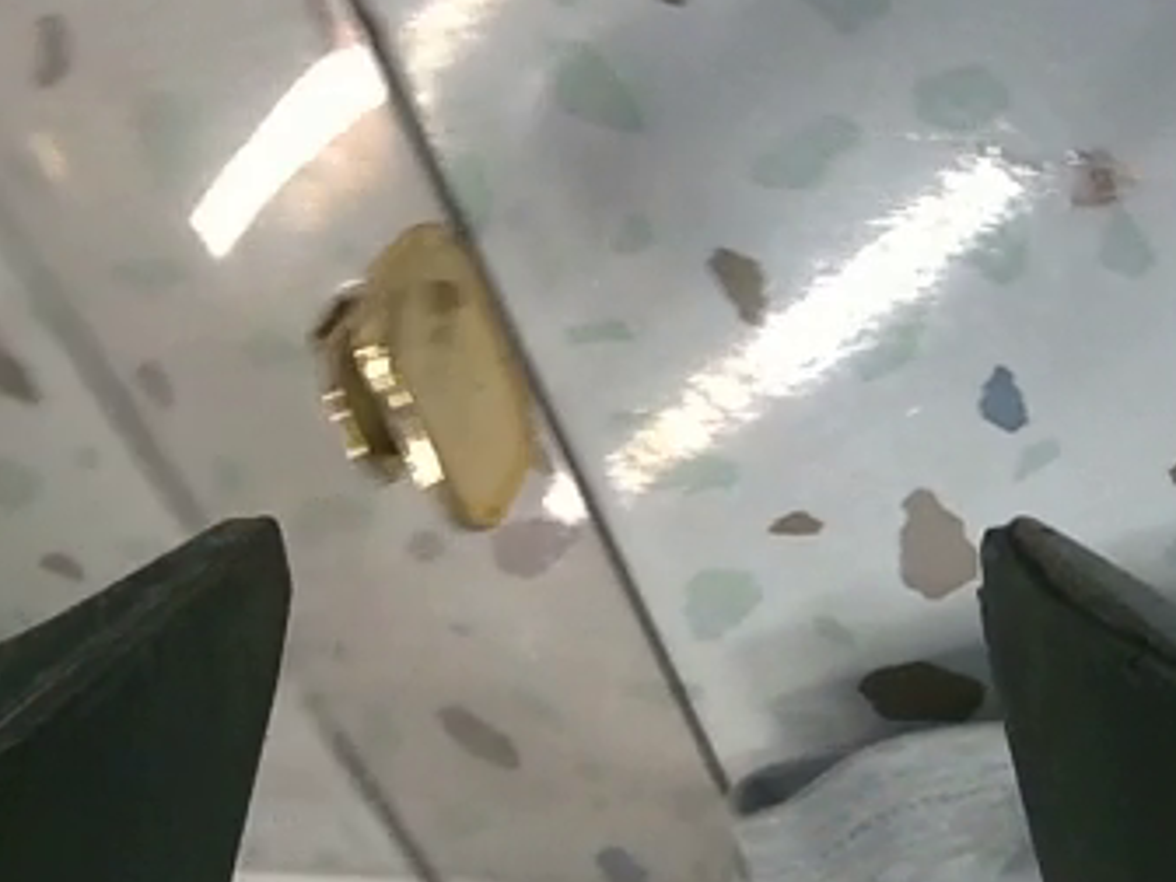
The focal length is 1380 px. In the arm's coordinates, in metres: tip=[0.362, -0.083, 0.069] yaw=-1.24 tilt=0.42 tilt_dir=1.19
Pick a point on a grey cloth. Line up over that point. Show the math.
Grey cloth: pixel (887, 848)
Going straight down, the gripper lands at: (769, 273)
Offset right in the picture ≈ 0.030 m
Offset up in the picture ≈ -0.091 m
Picture right, in the arm's axes = (cos(yaw), sin(yaw)) = (cos(-1.24), sin(-1.24)) = (0.325, -0.946)
Picture up, in the arm's axes = (-sin(yaw), cos(yaw)) = (0.946, 0.325)
Move = offset right · picture right + offset up · picture up = 0.030 · (0.325, -0.946) + (-0.091) · (0.946, 0.325) = (-0.076, -0.058) m
New position = tip + move = (0.362, -0.083) + (-0.076, -0.058) = (0.286, -0.141) m
Length of the move = √((-0.076)² + (-0.058)²) = 0.096 m
Lined up before the move (within 0.02 m)? 0.096 ≥ 0.02, so no
